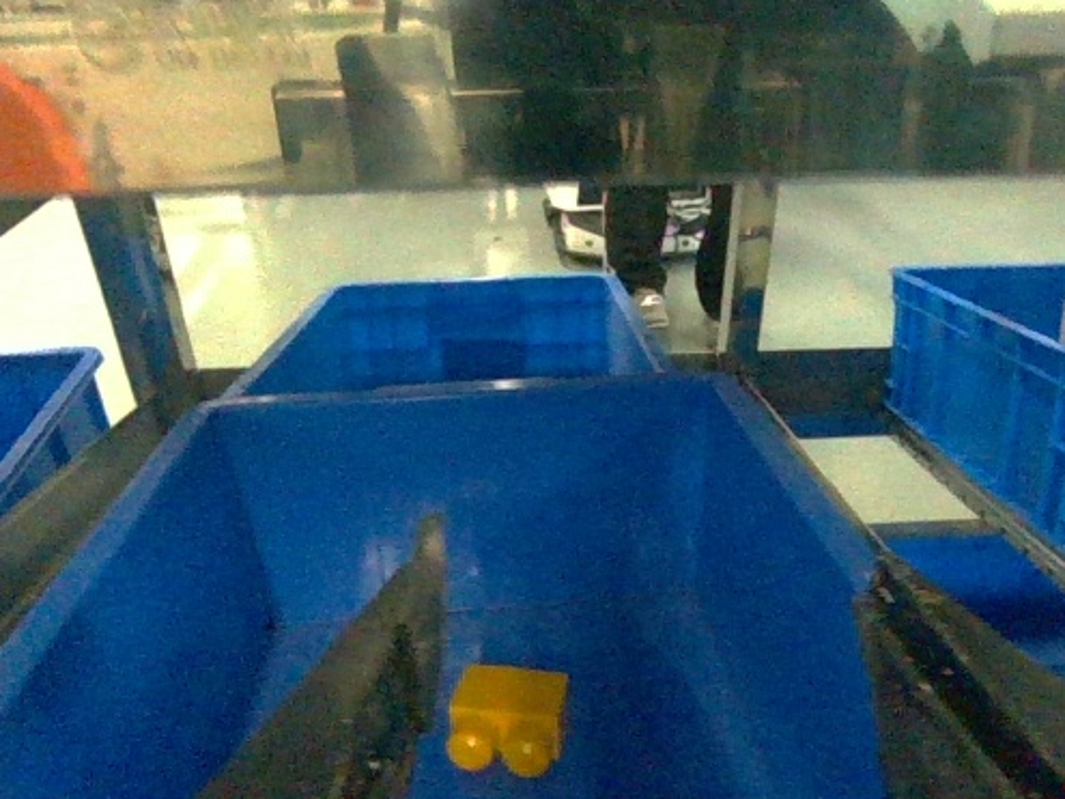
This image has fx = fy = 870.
[INFO] the orange-yellow two-stud block real width (centimeters): 6.5
[INFO] the orange-yellow two-stud block to the deep blue bin straight line (centimeters): 20.5
[INFO] the orange-yellow two-stud block camera distance (centimeters): 49.0
[INFO] the deep blue bin z-depth (centimeters): 44.5
